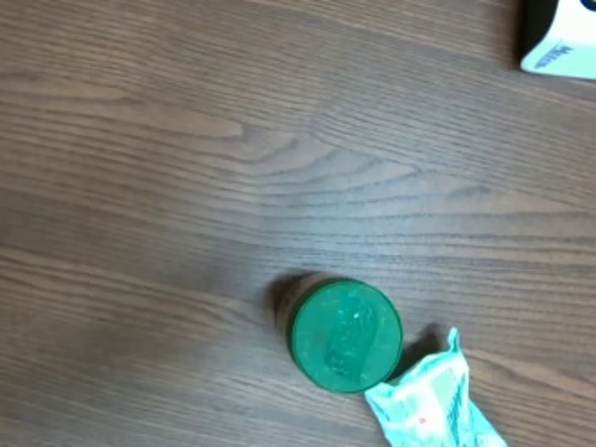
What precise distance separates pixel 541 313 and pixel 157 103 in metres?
0.320

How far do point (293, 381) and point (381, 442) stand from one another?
79 millimetres

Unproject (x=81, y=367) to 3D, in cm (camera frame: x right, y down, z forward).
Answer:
(-15.1, 10.0, 39.5)

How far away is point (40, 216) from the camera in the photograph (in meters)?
0.396

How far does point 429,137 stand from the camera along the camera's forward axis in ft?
1.427

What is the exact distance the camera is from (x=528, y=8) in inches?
17.39

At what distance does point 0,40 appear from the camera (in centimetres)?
39.7

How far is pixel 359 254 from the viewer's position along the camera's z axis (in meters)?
0.424

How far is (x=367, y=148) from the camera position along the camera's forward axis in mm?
428

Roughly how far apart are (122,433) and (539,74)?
40.1 cm

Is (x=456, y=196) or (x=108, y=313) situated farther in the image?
(x=456, y=196)

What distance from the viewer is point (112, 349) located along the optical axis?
1.307 feet

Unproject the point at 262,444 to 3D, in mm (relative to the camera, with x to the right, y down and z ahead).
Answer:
(-25, 158, 410)

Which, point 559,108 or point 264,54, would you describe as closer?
point 264,54

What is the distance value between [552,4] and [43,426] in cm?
44.7

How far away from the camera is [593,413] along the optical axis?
443 millimetres

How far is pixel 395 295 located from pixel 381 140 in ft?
0.369

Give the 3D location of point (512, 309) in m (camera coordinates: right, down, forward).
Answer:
(0.158, 0.064, 0.438)

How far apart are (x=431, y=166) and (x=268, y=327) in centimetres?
16.7

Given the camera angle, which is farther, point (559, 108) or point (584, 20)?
point (559, 108)

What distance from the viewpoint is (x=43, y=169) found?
0.397 metres
